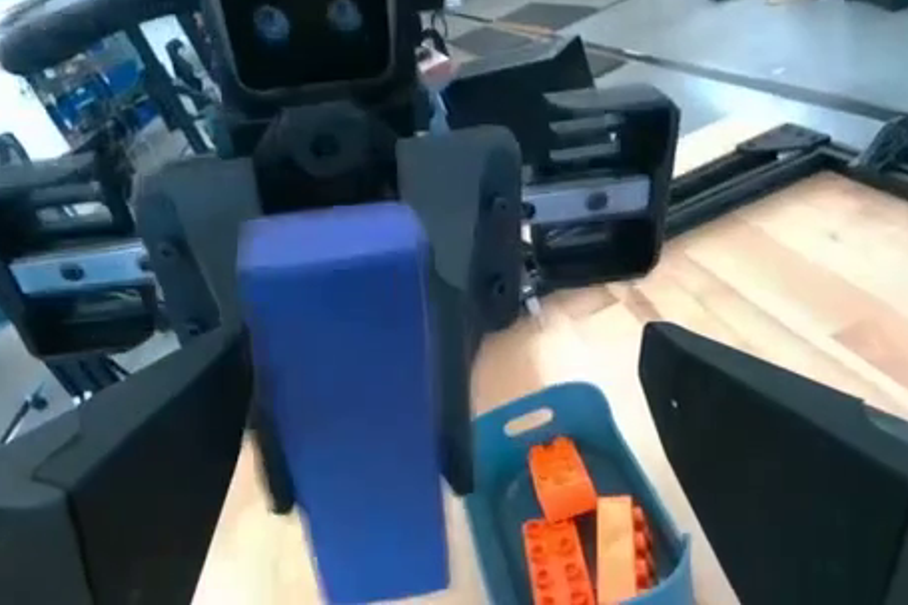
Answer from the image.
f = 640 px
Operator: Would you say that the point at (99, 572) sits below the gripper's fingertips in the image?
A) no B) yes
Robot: B
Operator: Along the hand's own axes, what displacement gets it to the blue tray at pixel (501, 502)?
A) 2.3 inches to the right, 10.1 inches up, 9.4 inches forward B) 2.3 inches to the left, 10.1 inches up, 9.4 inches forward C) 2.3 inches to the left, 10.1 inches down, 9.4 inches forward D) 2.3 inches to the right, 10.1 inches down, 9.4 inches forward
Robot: D
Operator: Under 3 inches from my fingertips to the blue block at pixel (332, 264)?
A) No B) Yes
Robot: B
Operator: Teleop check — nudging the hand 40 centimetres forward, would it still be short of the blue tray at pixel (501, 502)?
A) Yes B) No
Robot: B
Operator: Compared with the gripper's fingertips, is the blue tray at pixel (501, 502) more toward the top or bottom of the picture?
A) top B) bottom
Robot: B
